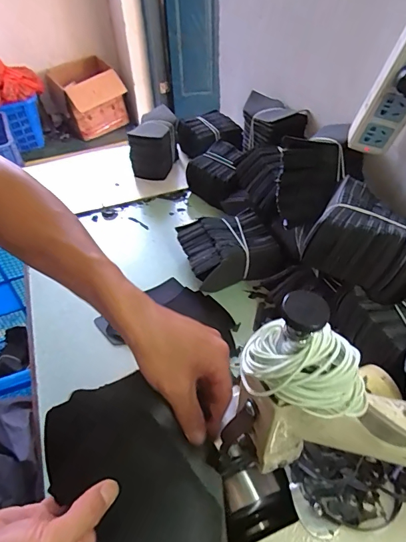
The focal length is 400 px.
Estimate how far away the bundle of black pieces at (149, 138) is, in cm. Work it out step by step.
Endpoints: (157, 106), (159, 180)
Actual size ≈ 16.8 cm
Size in pixels = √((159 - 157)² + (180 - 106)²) = 74 px
Depth = focal length · actual size / size in pixels = 400 · 16.8 / 74 = 90.8 cm
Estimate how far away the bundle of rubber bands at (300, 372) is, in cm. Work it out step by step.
Endpoints: (239, 368), (359, 368)
Actual size ≈ 6.7 cm
Size in pixels = 359 - 239 = 120 px
Depth = focal length · actual size / size in pixels = 400 · 6.7 / 120 = 22.3 cm
